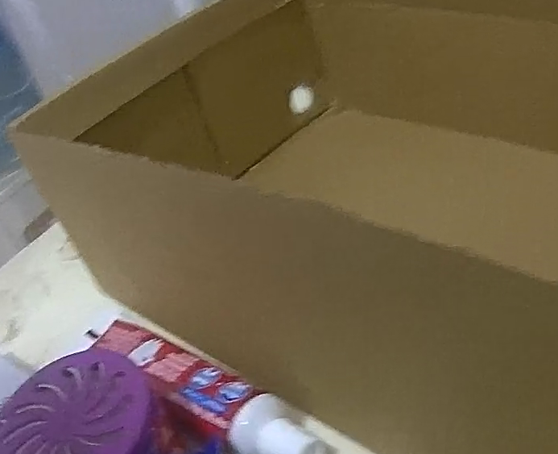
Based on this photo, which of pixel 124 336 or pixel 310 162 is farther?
pixel 310 162

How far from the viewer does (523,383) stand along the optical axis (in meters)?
0.127

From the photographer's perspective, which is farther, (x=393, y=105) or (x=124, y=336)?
(x=393, y=105)

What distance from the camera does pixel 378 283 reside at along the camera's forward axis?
145 millimetres

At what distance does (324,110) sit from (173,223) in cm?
25.2

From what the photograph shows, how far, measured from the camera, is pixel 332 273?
0.156m

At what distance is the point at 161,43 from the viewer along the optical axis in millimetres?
325

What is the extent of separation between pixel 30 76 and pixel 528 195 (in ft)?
3.239

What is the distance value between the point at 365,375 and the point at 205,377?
79 mm

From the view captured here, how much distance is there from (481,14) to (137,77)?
0.194 m

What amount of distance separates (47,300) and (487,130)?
0.956 ft

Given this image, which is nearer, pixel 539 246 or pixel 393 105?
pixel 539 246

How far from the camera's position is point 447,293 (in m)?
0.128

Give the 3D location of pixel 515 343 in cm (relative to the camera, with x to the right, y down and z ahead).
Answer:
(5.2, 2.4, 12.2)

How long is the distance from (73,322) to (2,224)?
886 mm

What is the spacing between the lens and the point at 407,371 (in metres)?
0.159

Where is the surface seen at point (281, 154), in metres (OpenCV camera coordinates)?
(0.002, -0.049, 0.400)

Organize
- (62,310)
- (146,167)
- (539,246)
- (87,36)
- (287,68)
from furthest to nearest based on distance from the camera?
(87,36)
(287,68)
(62,310)
(539,246)
(146,167)

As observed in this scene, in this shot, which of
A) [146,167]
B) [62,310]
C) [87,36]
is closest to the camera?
[146,167]

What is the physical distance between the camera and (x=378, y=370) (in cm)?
16.9

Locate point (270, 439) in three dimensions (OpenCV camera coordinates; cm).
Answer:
(-0.3, 7.4, 20.1)

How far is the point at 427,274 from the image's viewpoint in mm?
129

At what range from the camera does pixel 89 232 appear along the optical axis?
0.910 feet
